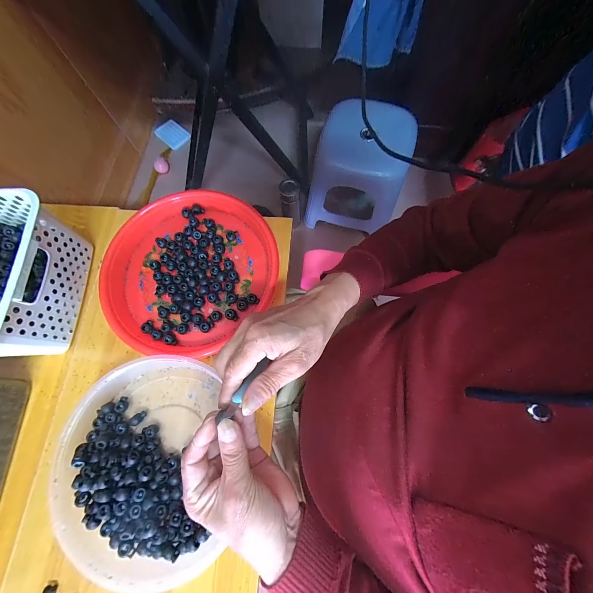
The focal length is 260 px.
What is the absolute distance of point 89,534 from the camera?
29.7cm

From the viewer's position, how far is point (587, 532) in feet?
0.437

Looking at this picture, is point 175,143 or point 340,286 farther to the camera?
point 175,143

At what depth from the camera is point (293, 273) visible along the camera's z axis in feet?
3.839

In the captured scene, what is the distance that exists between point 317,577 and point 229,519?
0.097 m

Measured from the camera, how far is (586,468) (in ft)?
0.457

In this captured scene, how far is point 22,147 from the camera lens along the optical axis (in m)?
0.685

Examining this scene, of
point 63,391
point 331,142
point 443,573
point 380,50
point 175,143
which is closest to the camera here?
point 443,573

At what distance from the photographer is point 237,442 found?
0.228 m

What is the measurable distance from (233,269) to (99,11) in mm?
1022

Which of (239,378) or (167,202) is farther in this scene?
(167,202)

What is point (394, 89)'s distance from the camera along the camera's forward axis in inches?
28.66

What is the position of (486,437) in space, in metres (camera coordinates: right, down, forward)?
(0.135, 0.100, 0.184)

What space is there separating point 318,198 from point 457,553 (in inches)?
32.50

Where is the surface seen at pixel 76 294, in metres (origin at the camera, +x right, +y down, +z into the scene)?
(-0.315, -0.002, 0.372)

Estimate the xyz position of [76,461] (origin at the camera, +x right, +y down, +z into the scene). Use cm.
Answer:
(-26.0, 19.5, 30.7)

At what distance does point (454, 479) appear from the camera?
192 millimetres

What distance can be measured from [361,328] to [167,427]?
11.22 inches

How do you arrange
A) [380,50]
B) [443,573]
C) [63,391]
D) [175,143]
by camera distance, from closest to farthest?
[443,573] < [63,391] < [380,50] < [175,143]

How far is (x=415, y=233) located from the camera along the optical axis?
0.330m

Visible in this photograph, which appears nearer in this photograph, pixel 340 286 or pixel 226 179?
pixel 340 286

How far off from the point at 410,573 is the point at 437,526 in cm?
6.2

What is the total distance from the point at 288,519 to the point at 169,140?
1326 millimetres
